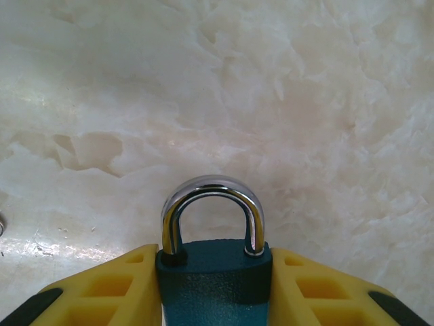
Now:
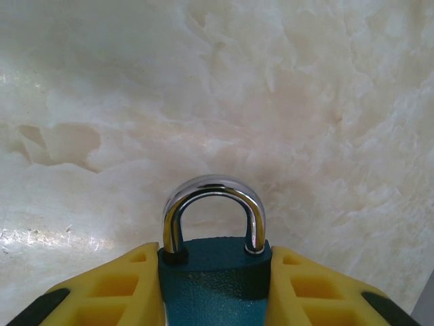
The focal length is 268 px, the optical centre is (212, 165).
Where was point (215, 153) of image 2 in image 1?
[229, 160]
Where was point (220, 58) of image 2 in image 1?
[230, 71]
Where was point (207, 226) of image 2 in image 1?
[223, 230]
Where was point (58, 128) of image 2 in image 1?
[86, 136]
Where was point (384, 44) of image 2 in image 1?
[395, 51]
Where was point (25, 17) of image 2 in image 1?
[61, 44]
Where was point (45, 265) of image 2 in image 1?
[72, 262]
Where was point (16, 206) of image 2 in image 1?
[49, 206]
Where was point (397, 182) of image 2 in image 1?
[421, 189]
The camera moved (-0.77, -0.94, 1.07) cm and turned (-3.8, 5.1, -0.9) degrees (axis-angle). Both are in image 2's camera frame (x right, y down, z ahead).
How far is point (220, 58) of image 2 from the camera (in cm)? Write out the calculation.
Match in image 1: (230, 71)
Lens distortion: small
Without the rotation = (230, 71) rotated by (3.8, -5.1, 0.9) degrees = (208, 51)
Disparity in x = 208 - 220 = -12 px
Pixels from centre = 208 - 212 = -4 px
Depth = (focal length * move right - pixels from centre * move ahead) / disparity = (268 * (-0.77) - (-4) * 1.07) / (-12) = (-206.36 - (-4.28)) / (-12) = -202.08 / (-12) = 16.8 cm
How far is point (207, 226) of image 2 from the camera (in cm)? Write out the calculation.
Match in image 1: (223, 230)
Lens distortion: small
Without the rotation = (223, 230) rotated by (3.8, -5.1, 0.9) degrees = (198, 211)
Disparity in y = 211 - 226 = -15 px
Pixels from centre = 211 - 165 = 46 px
Depth = (focal length * move down - pixels from centre * move ahead) / disparity = (268 * (-0.94) - 46 * 1.07) / (-15) = (-251.92 - 49.22) / (-15) = -301.14 / (-15) = 20.1 cm
